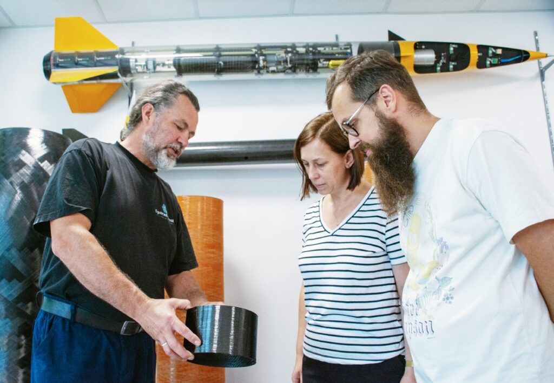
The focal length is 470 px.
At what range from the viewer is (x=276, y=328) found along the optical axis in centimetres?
253

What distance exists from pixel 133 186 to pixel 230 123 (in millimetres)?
1399

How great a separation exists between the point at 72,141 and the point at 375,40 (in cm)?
186

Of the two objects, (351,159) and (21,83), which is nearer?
(351,159)

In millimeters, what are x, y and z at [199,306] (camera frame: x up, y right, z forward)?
(-291, -195, 1179)

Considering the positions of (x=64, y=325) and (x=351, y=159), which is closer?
(x=64, y=325)

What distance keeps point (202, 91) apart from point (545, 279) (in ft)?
7.77

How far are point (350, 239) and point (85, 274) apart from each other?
0.79m

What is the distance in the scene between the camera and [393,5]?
2.93 meters

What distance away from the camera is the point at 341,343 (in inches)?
56.1

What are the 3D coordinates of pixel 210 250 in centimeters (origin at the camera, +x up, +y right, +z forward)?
(-29, -33, 229)

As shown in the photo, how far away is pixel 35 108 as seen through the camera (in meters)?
2.89

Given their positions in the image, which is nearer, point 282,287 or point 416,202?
point 416,202

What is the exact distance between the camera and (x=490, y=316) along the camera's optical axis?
34.3 inches

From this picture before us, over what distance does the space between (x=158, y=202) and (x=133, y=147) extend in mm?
228

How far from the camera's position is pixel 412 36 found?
2.96m

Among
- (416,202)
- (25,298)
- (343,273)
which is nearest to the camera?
(416,202)

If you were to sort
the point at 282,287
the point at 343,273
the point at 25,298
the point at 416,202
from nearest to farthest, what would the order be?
the point at 416,202, the point at 343,273, the point at 25,298, the point at 282,287

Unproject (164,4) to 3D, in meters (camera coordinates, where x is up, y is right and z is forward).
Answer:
(1.15, -0.70, 2.88)

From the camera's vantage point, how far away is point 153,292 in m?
1.47

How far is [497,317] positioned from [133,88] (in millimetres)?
2559

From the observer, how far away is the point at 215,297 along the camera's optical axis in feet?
7.36

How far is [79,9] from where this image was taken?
2.87m
